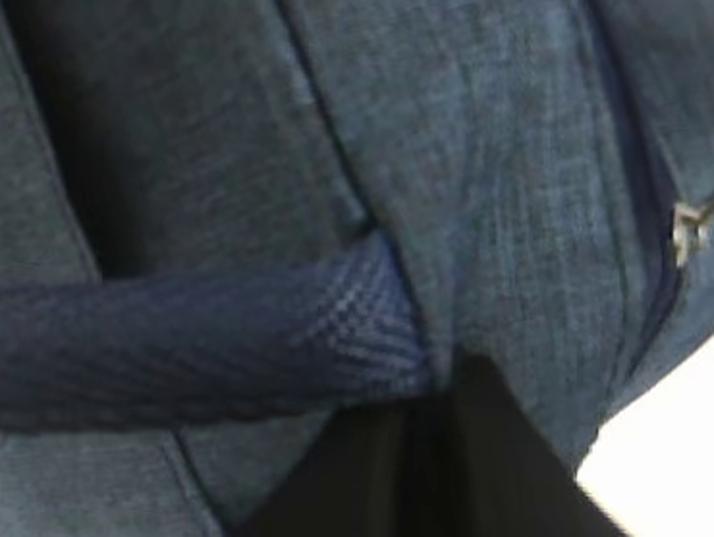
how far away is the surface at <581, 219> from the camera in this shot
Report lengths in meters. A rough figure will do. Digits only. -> 0.13
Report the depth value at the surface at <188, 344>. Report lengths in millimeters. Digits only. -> 104
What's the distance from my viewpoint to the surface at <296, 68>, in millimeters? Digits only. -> 112
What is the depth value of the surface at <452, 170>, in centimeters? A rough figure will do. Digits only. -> 12
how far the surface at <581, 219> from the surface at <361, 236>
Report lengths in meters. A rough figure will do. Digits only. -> 0.03
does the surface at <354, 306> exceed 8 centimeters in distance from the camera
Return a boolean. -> True
